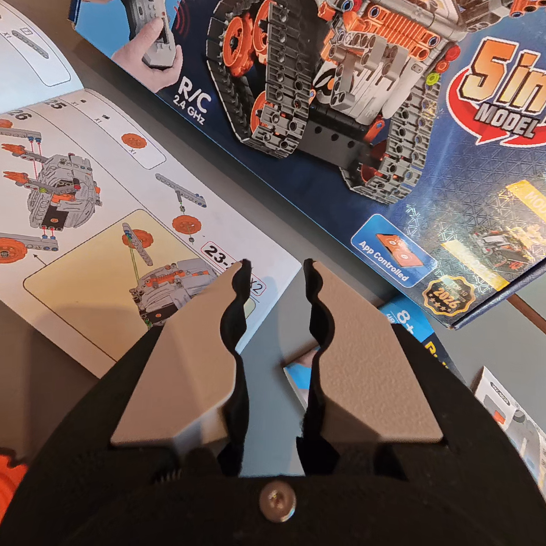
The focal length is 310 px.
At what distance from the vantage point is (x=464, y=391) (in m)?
0.070

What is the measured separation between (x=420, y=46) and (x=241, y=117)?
0.100 meters

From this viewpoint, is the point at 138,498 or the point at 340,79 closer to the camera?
the point at 138,498

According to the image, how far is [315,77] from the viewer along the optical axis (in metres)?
0.172

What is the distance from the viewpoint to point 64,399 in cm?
12.9

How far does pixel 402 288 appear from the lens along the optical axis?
0.670ft

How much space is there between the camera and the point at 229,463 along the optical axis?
0.138m

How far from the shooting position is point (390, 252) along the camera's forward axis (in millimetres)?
197

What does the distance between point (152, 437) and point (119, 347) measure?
0.313ft

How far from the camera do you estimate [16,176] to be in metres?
0.158

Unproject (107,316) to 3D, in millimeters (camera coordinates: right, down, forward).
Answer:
(-80, 22, 149)

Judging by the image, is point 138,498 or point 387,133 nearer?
point 138,498

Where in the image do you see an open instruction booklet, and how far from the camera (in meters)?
[77, 208], 0.166 meters

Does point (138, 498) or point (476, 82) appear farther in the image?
point (476, 82)

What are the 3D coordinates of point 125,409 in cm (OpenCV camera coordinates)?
(-3.3, 3.1, 6.9)

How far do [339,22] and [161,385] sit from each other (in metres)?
0.185

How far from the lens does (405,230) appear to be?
188mm

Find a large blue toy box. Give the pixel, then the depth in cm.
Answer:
(411, 83), 15.9 cm

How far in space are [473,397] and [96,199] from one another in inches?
7.49
